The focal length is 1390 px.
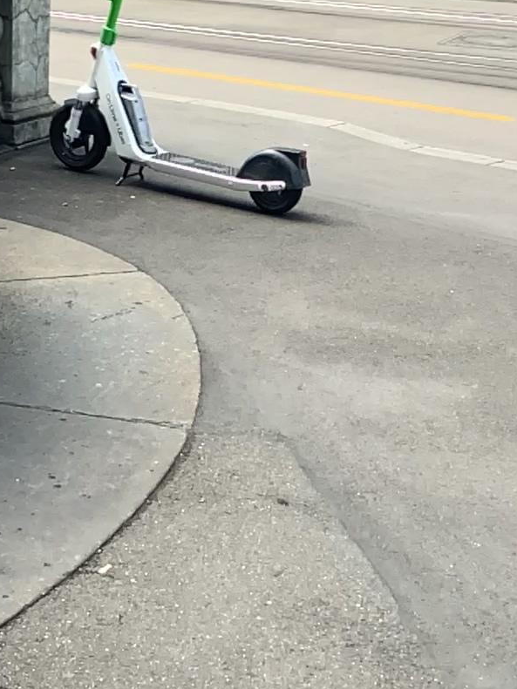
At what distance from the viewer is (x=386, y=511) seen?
10.6ft

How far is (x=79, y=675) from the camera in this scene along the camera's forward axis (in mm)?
2525

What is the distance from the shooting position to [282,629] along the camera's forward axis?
273 centimetres

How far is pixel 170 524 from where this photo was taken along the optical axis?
310 cm

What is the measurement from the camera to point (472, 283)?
195 inches

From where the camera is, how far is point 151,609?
9.05 feet

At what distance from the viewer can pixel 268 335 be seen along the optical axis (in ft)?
14.1
